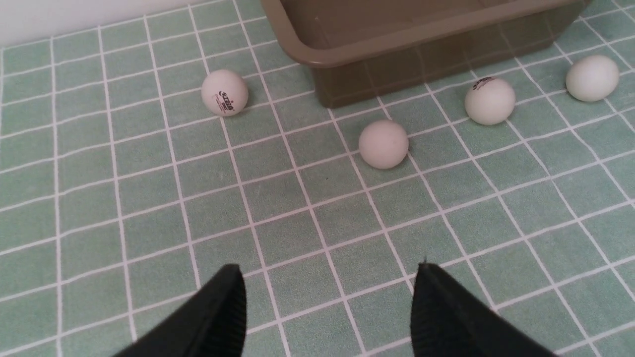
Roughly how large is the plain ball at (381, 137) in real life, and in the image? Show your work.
Physical size ≈ 3.9 cm
Opposite edges: (378, 120), (389, 168)
Size in pixels = √((389 - 378)² + (168 - 120)²) = 49 px
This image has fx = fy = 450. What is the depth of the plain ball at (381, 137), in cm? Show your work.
Depth = focal length × physical size / size in pixels = 450 × 3.9 / 49 = 35.8 cm
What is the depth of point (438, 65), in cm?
39.6
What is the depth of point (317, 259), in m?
0.332
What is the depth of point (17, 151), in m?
0.390
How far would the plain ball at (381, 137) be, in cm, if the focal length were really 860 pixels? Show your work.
Depth = focal length × physical size / size in pixels = 860 × 3.9 / 49 = 68.4 cm
